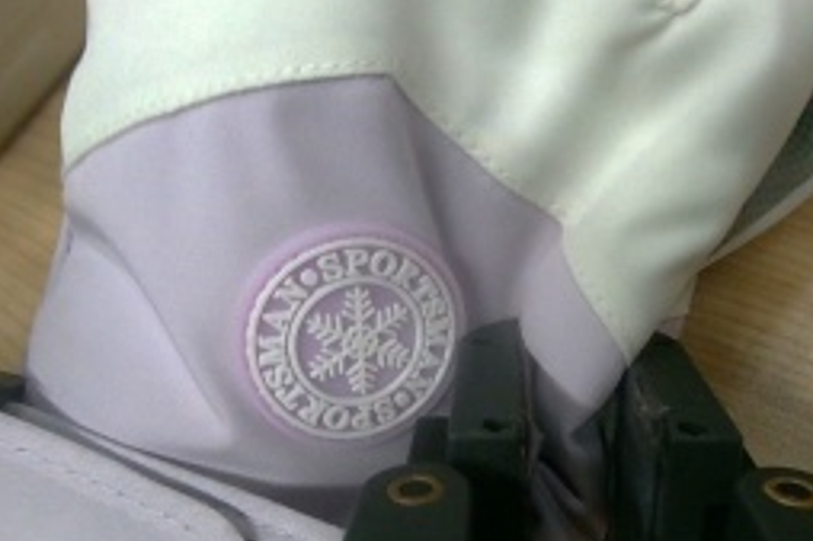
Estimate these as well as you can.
**Question:** Tell me how wide the snowflake badge is.
A. 0.5 inches B. 0.9 inches
**Answer:** B. 0.9 inches

**Question:** the depth at the snowflake badge?
A. 3.3 inches B. 4.8 inches
**Answer:** A. 3.3 inches

